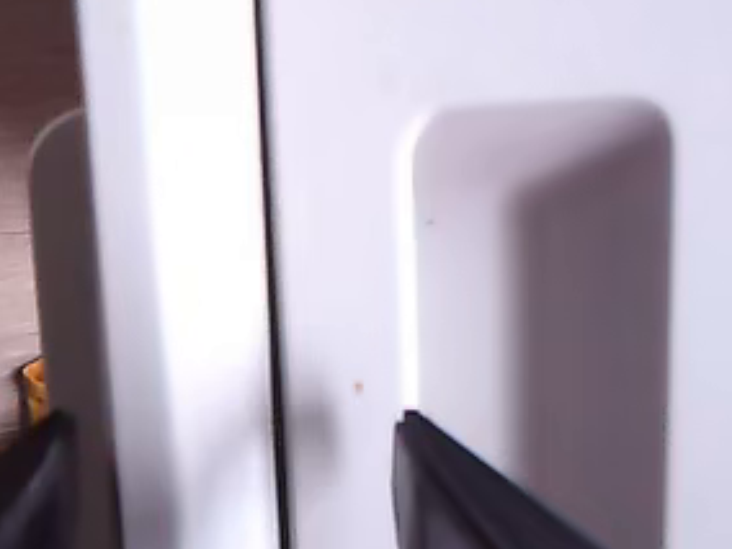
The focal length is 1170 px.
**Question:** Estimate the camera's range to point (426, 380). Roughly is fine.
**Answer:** Roughly 0.15 metres.

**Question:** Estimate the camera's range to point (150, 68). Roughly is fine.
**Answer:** Roughly 0.11 metres.

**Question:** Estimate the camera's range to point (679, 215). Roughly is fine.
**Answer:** Roughly 0.15 metres.

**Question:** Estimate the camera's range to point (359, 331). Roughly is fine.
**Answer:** Roughly 0.14 metres.

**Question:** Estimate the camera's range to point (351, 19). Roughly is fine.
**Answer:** Roughly 0.13 metres.

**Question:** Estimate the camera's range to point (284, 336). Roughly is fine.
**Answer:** Roughly 0.14 metres.

